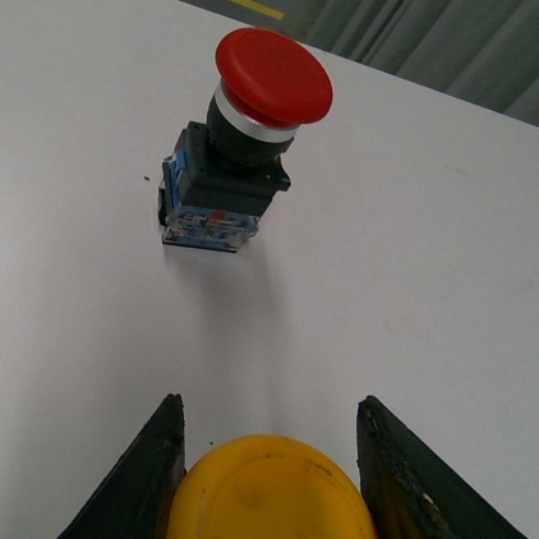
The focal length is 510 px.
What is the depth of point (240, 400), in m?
0.175
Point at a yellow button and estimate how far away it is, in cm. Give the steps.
Pixel: (270, 523)
Opposite edges: (170, 517), (369, 517)
Apparent size = 369 − 170 = 199 px
Real size ≈ 3.2 cm
Distance from the camera = focal length × real size / apparent size = 510 × 3.2 / 199 = 8.2 cm
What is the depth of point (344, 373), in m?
0.197
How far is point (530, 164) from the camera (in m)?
0.346
